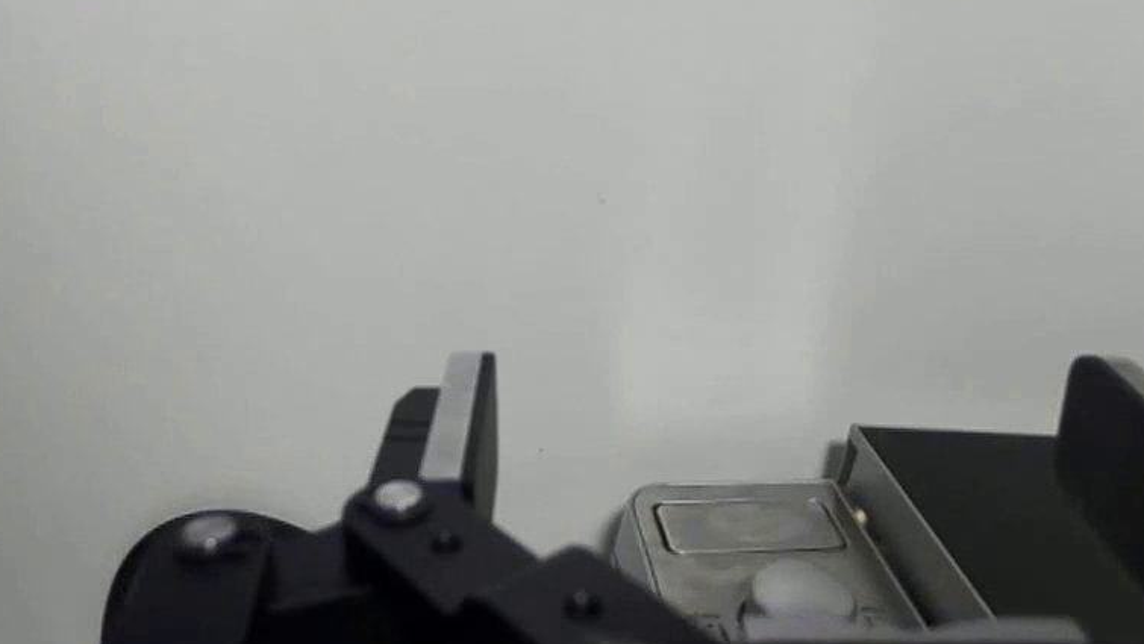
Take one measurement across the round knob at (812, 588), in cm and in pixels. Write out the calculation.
Physical size ≈ 2.9 cm
Edges: (749, 587), (849, 590)
Size in the image = √((849 − 749)² + (590 − 587)²) = 100 px
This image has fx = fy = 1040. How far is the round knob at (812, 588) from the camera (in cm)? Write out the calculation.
Depth = focal length × physical size / size in the image = 1040 × 2.9 / 100 = 30.2 cm
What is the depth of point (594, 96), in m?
0.32
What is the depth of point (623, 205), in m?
0.34
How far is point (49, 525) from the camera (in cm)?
35.4
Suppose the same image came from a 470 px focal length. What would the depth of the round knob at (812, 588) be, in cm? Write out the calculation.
Depth = focal length × physical size / size in the image = 470 × 2.9 / 100 = 13.6 cm
